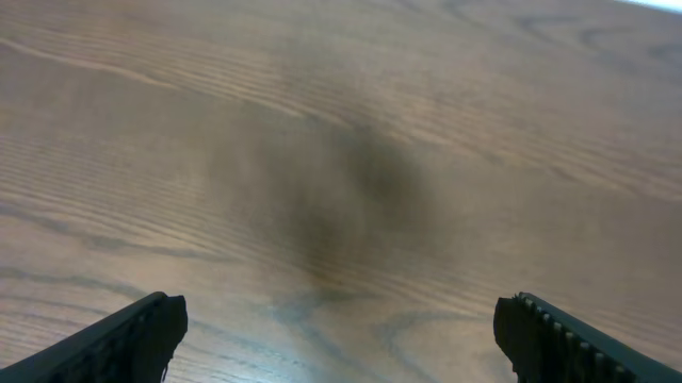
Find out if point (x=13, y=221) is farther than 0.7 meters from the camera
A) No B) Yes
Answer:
A)
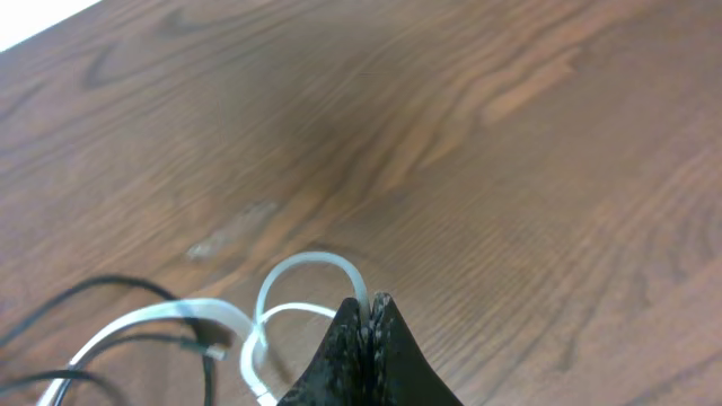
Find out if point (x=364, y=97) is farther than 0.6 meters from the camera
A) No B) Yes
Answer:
A)
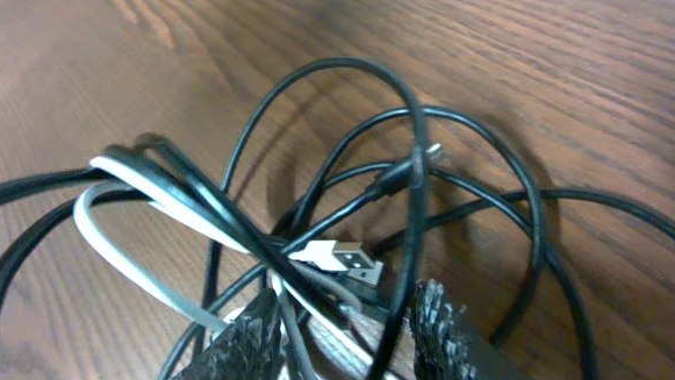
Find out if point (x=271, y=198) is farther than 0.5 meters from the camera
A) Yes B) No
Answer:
B)
